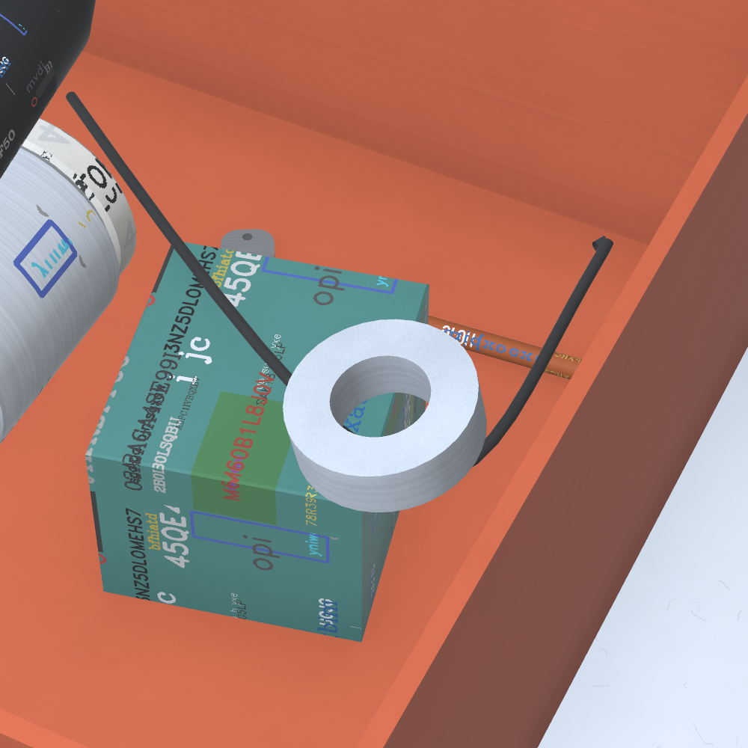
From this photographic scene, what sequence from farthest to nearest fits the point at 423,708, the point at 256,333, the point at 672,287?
the point at 256,333 → the point at 672,287 → the point at 423,708

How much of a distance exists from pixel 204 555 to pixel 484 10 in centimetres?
24.3

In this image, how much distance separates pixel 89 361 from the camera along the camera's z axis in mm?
916

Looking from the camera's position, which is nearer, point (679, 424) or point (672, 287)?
point (672, 287)

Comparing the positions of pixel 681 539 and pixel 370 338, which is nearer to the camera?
pixel 370 338

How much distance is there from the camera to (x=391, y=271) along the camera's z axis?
948 mm

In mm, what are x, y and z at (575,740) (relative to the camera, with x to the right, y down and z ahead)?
(68, 123, 808)

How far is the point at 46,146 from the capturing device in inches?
32.45

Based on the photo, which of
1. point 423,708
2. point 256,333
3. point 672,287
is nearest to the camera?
point 423,708

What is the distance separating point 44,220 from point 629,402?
208 millimetres

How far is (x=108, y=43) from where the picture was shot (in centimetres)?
102.3

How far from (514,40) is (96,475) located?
24.8cm

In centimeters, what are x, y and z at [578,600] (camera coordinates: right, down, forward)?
(6.7, 7.4, 78.3)

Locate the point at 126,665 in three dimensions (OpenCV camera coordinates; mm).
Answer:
(-85, 100, 824)

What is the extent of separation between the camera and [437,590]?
0.84 m

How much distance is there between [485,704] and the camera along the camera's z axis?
70.4cm

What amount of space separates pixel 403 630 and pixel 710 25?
24.4 cm

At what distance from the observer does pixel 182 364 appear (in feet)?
2.66

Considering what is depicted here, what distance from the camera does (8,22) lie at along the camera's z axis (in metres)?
0.76

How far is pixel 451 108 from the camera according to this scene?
0.96 m

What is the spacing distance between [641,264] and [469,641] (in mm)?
135

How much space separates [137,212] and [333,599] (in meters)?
0.23
